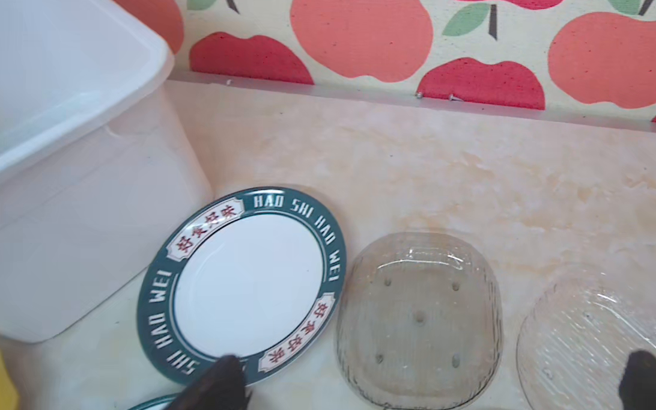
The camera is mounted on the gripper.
- is point [381, 128] closer than 40 inches to the camera
- Yes
- is point [54, 339] closer than 30 inches to the camera
- Yes
- is point [447, 256] closer than 31 inches to the camera
- Yes
